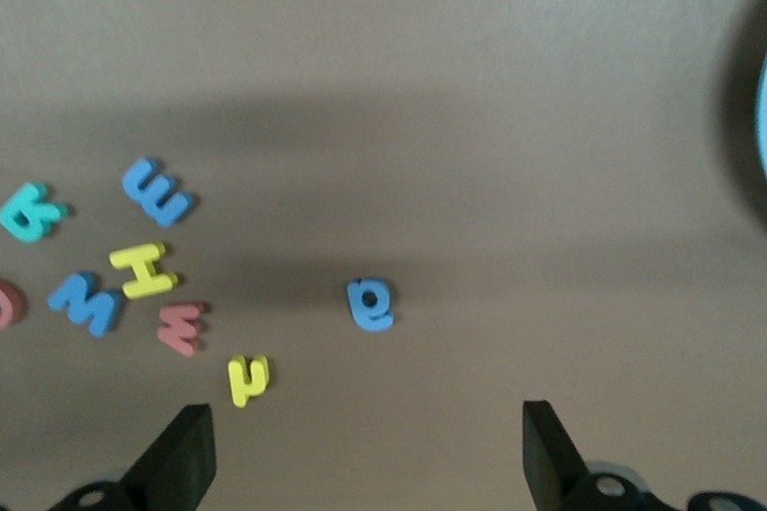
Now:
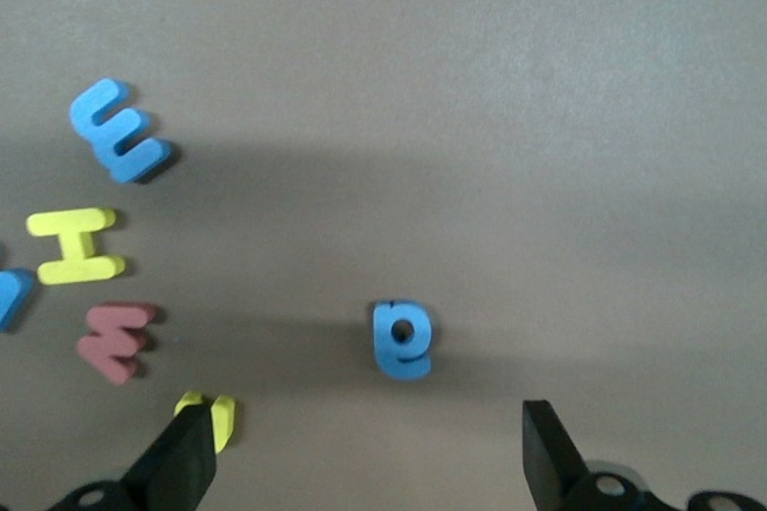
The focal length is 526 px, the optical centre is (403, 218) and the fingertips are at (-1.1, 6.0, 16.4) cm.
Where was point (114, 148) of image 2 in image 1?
[156, 203]
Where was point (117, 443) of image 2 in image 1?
[196, 394]
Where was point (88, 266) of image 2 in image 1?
[154, 282]
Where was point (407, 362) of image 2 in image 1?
[376, 319]
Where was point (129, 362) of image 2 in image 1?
[192, 341]
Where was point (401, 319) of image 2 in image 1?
[367, 291]
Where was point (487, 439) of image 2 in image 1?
[443, 365]
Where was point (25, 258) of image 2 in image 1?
[112, 282]
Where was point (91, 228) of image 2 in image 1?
[151, 258]
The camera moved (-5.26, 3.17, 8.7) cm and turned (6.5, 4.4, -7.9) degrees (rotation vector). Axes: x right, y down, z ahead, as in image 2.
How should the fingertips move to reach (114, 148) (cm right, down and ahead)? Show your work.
In image 1: (156, 203)
Lens distortion: small
Corrected for the turn = (156, 203) rotated by (-6.5, -4.4, 7.9) degrees = (105, 225)
Disparity in y = 225 - 148 = 77 px
Pixels from centre = 225 - 218 = 7 px
Depth = (focal length * move down - pixels from centre * move ahead) / disparity = (526 * 3.17 - 7 * 8.7) / 77 = (1667.42 - 60.9) / 77 = 1606.52 / 77 = 20.9 cm
Right of the camera = (x - centre x) * depth / focal length = (114 - 403) * 20.9 / 526 = -11.5 cm
Down from the camera = (y - centre y) * depth / focal length = (148 - 218) * 20.9 / 526 = -2.8 cm
From the fingertips = (right, down, depth) - fingertips = (-11.5, -2.8, 20.9) - (-1.1, 6.0, 16.4) = (-10.4, -8.8, 4.5) cm
Is that point where the fingertips would close? no
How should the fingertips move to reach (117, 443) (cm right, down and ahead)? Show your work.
In image 1: (196, 394)
Lens distortion: small
Corrected for the turn = (196, 394) rotated by (-6.5, -4.4, 7.9) degrees = (109, 435)
Disparity in x = 109 - 117 = -8 px, too small to triangulate
Depth: about 23.4 cm
Right of the camera: about -12.9 cm
Down from the camera: about 10.1 cm
From the fingertips = (right, down, depth) - fingertips = (-12.9, 10.1, 23.4) - (-1.1, 6.0, 16.4) = (-11.8, 4.1, 7.0) cm
Is that point where the fingertips would close? no
